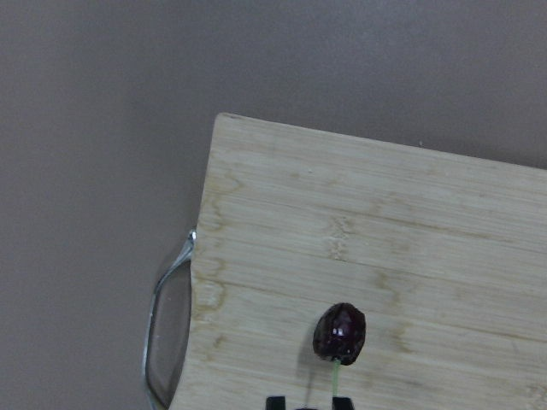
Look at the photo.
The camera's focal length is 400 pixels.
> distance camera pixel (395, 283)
Pixel (395, 283) has a depth from the camera of 0.209 m.
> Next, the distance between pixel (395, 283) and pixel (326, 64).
The actual distance between pixel (395, 283) and pixel (326, 64) is close to 0.125 m.
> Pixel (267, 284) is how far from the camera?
The estimated depth of pixel (267, 284) from the camera is 0.210 m.
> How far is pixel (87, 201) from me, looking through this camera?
In camera coordinates, pixel (87, 201) has a depth of 0.225 m.
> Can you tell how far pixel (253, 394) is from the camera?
Relative to the camera, pixel (253, 394) sits at a depth of 0.212 m.
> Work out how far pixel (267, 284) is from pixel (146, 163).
The vector from pixel (267, 284) to pixel (146, 163) has a length of 0.096 m.
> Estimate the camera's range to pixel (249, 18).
Pixel (249, 18) is at a depth of 0.219 m.
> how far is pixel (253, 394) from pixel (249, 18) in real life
The actual distance between pixel (249, 18) and pixel (253, 394) is close to 0.205 m.
